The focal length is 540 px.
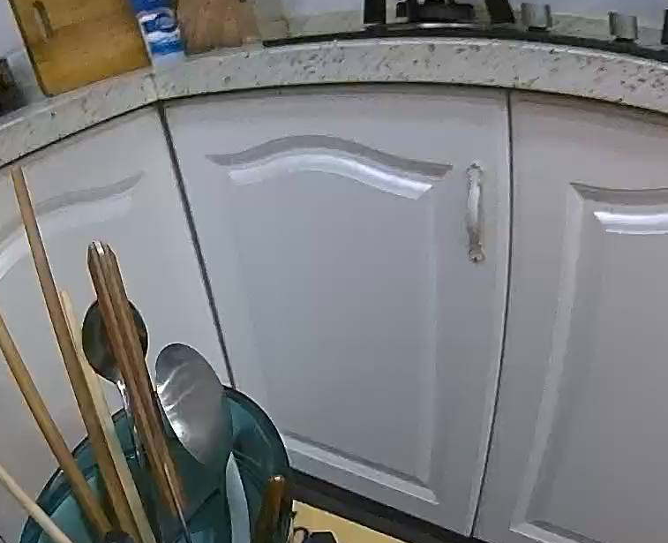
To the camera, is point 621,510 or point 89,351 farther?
point 621,510

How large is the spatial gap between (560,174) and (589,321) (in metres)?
0.16

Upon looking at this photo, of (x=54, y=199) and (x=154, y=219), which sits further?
(x=154, y=219)

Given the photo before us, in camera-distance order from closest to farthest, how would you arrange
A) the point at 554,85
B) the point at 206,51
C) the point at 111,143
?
the point at 554,85 → the point at 111,143 → the point at 206,51

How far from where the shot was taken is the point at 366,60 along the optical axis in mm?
524

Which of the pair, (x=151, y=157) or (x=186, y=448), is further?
(x=151, y=157)

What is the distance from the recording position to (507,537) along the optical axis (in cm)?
74.4

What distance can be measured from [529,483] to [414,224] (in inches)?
15.20

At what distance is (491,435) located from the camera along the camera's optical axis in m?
0.69

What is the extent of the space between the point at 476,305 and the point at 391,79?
26.4 cm

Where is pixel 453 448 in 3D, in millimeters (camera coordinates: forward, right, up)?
(736, 176, -241)

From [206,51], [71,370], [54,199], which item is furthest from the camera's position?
[206,51]

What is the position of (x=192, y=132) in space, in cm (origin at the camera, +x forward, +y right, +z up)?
(70.3, -17.8, 19.2)

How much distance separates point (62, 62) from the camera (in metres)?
0.83

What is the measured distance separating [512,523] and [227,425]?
2.250 ft

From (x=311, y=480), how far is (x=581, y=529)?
1.666 ft

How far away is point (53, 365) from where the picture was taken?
0.59 m

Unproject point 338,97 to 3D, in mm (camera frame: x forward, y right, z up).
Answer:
(582, 12, 192)

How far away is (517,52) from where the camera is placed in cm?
44.8

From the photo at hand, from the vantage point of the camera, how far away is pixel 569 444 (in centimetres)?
62.5

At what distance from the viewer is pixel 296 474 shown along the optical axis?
970mm

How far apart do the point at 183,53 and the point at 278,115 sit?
49.9cm

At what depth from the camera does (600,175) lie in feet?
1.58
